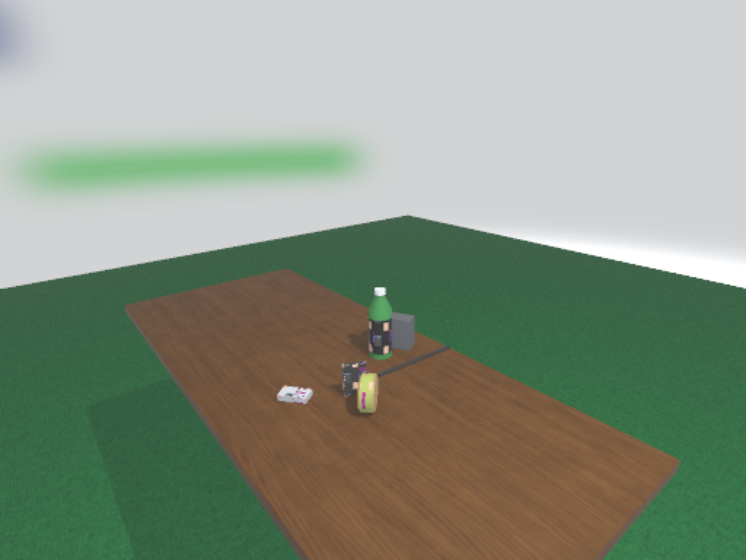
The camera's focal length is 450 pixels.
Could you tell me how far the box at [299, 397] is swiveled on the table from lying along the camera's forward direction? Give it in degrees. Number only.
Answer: 76
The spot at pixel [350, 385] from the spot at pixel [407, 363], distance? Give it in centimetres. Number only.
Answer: 19.8
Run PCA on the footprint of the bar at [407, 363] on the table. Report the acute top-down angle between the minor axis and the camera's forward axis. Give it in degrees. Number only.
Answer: 36
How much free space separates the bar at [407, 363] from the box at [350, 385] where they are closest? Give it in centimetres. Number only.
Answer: 6.7
